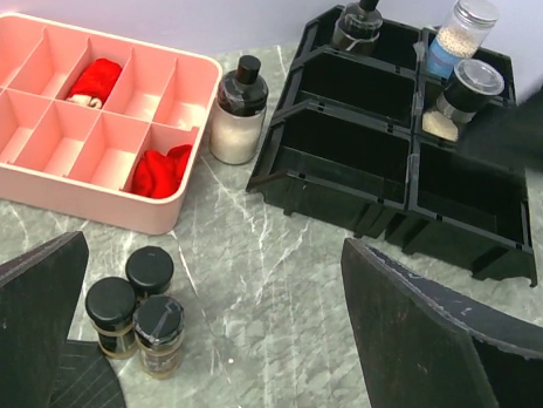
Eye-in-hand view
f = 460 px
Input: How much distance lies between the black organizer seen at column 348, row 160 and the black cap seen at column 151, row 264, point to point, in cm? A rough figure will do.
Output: Best guess: 33 centimetres.
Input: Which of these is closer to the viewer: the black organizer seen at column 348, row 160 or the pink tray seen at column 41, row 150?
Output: the pink tray
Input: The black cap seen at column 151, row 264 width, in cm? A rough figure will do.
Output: Approximately 4 centimetres.
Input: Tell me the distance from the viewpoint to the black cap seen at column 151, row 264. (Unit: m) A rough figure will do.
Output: Somewhere near 0.39 metres.
